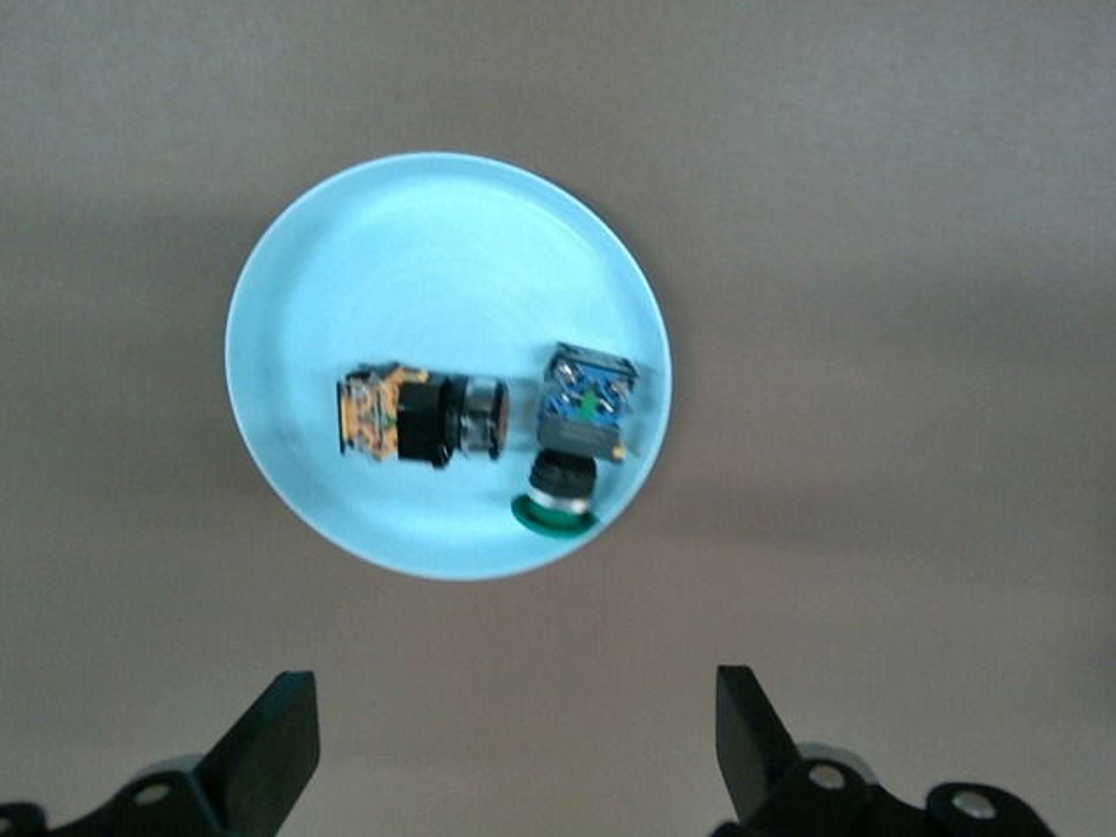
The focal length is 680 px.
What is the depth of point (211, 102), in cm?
26.1
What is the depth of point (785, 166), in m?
0.270
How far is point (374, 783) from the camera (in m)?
0.386
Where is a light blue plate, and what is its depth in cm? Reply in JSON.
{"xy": [443, 262], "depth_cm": 28.1}
